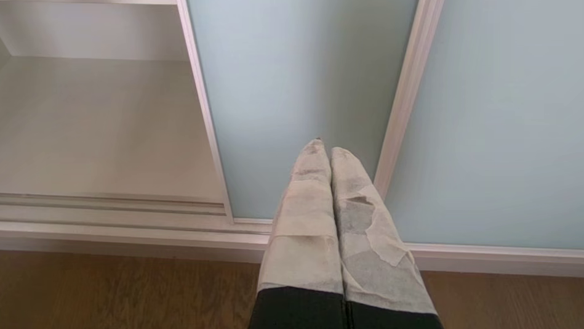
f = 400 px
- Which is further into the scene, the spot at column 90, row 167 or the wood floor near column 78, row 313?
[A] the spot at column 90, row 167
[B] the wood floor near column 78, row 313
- A
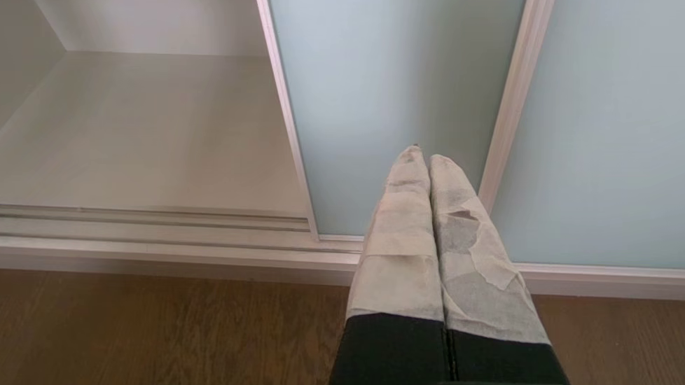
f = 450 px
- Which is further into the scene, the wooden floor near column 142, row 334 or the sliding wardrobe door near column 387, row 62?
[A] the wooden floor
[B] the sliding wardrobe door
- A
